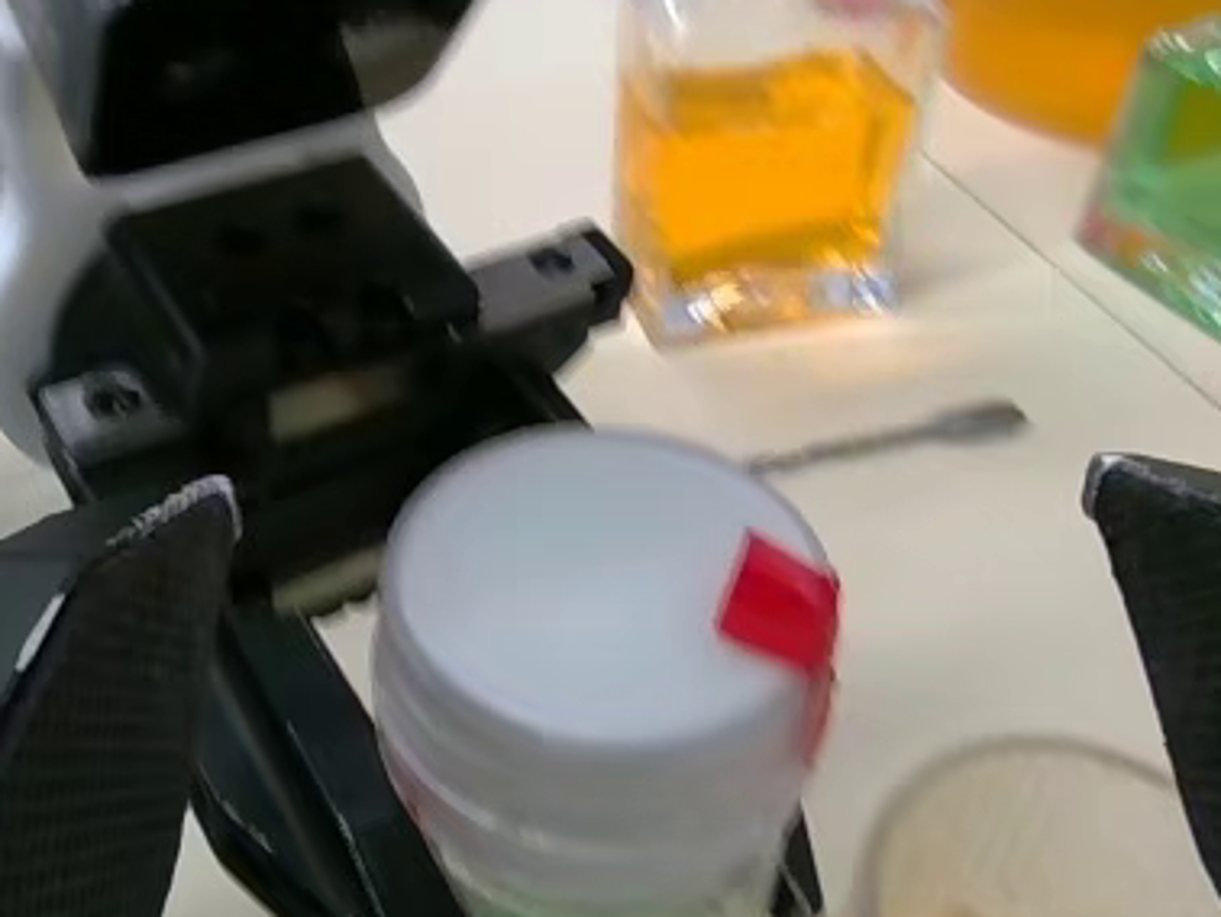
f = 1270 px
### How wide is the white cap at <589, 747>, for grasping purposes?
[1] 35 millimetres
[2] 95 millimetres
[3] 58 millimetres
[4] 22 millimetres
1

